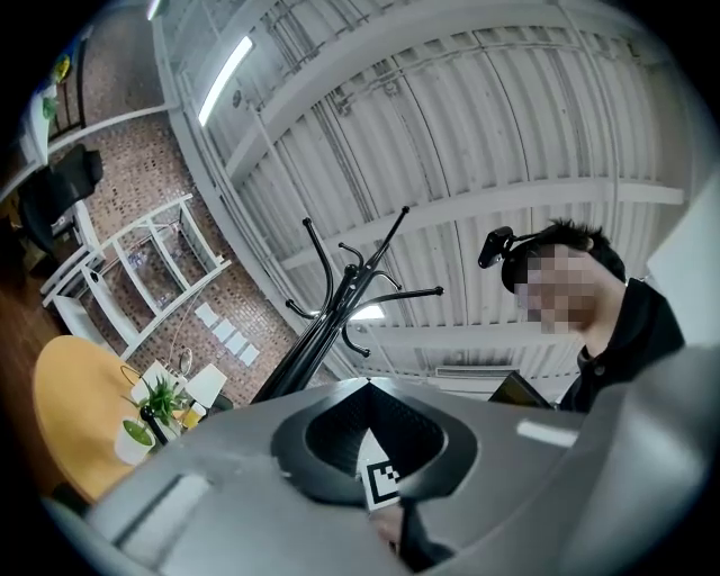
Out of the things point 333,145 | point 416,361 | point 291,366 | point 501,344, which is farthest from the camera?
point 416,361

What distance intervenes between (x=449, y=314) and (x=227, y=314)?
325.9cm

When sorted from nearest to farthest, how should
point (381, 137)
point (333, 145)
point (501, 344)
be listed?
point (381, 137)
point (333, 145)
point (501, 344)

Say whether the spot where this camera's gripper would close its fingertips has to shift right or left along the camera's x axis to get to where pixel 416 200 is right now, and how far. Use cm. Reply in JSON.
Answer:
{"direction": "right", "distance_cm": 48.1}

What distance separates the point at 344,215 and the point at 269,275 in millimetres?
1756

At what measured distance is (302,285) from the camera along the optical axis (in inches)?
121.42

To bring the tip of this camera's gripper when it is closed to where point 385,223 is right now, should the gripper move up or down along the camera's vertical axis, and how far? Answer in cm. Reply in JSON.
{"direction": "up", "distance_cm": 74.6}

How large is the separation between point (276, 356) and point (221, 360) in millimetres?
956

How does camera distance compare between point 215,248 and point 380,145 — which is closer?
point 380,145

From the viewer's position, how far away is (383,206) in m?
1.701

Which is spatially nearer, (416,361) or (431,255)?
(431,255)

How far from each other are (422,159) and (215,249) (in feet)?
9.695

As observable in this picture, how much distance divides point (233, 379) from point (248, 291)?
141.8 centimetres

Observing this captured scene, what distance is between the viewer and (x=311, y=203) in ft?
6.482

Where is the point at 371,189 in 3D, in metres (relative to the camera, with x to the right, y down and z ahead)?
(0.041, -1.115, 1.625)

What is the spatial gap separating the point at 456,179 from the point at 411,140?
0.545 metres

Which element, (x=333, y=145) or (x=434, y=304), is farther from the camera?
(x=434, y=304)

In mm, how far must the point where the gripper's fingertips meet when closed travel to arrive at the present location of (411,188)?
1801

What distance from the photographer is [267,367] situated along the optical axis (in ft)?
8.392

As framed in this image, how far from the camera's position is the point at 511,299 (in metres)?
1.712

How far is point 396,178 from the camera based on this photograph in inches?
57.62

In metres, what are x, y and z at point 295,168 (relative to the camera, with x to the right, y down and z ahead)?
(-0.907, -1.583, 1.732)

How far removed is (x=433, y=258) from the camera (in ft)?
6.038

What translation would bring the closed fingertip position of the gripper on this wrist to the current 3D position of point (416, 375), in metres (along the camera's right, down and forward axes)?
(1.092, 1.767, 3.421)

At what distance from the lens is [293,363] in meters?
0.246

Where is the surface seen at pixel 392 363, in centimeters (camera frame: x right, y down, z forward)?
(54.6, 157.6, 365.9)

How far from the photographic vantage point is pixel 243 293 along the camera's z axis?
237.3 cm
